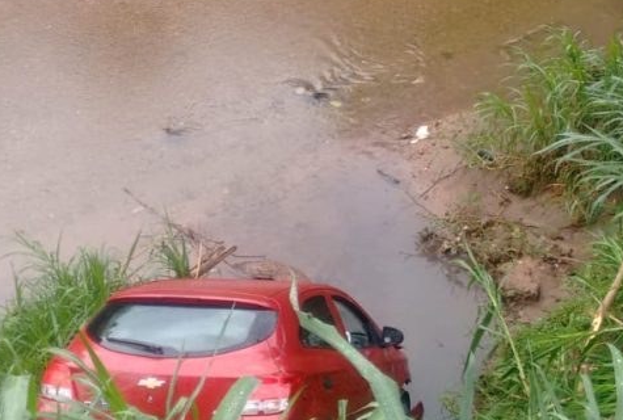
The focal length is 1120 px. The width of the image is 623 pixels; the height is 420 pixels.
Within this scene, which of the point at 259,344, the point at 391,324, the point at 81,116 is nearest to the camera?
the point at 259,344

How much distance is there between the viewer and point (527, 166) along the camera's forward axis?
8568 mm

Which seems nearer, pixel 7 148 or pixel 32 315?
pixel 32 315

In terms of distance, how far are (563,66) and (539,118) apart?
0.49m

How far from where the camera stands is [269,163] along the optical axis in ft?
29.3

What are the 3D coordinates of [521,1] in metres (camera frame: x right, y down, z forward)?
(2.02, -2.01, 10.74)

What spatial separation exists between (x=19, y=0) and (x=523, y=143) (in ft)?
17.0

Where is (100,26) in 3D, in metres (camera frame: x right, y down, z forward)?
(-1.98, -1.72, 10.37)

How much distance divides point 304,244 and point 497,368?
1939 mm

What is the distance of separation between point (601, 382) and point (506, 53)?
4.54m

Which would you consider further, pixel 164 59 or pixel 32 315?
pixel 164 59

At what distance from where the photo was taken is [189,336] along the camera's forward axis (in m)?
5.51

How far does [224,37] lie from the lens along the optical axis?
10307 millimetres

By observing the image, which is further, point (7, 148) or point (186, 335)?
point (7, 148)

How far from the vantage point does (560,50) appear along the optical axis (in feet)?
31.9

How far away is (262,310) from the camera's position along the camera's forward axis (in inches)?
223

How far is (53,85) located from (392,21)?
3213mm

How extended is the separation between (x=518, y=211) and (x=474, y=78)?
174 cm

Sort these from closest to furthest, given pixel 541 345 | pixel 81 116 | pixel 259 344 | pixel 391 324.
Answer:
1. pixel 259 344
2. pixel 541 345
3. pixel 391 324
4. pixel 81 116

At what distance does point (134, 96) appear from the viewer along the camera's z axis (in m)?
9.54

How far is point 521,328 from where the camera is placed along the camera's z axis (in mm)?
7148

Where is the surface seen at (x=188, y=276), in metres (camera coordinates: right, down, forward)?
(-0.85, 0.46, 7.71)

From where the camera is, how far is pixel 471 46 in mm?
10179
